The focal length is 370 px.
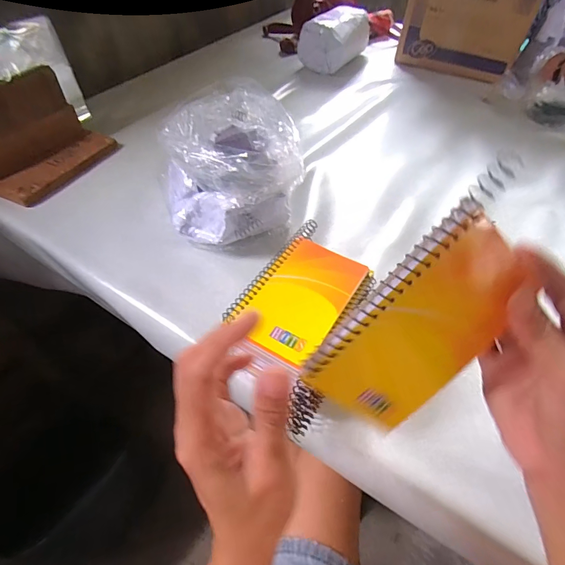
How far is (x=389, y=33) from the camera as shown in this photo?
1019 millimetres

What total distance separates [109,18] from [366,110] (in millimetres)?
619

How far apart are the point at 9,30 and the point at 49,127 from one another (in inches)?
5.60

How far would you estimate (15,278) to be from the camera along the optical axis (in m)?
0.773

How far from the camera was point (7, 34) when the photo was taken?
1.891 ft

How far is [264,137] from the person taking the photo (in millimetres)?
499

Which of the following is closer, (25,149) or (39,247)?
(39,247)

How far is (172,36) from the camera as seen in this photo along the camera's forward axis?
0.964 metres

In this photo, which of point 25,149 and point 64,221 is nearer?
point 64,221

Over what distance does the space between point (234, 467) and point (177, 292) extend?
332 millimetres

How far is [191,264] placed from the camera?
0.515 metres

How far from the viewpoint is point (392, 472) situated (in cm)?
34.9

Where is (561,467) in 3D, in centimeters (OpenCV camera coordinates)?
(15.3, 10.1, 19.8)

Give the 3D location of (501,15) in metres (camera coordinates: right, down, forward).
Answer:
(0.463, -0.565, 0.760)

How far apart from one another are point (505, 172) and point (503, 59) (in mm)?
404

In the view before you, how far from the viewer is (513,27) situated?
76.5cm

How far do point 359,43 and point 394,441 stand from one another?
36.11 inches

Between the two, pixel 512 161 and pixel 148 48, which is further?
pixel 148 48

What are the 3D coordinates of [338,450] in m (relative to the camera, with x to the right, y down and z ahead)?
(0.057, 0.171, 0.371)

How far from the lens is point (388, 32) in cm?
101.7

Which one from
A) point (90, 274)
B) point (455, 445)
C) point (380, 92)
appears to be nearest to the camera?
point (455, 445)

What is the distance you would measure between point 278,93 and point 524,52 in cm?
56.1

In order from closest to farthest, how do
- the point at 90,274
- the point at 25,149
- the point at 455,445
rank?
the point at 455,445 < the point at 90,274 < the point at 25,149
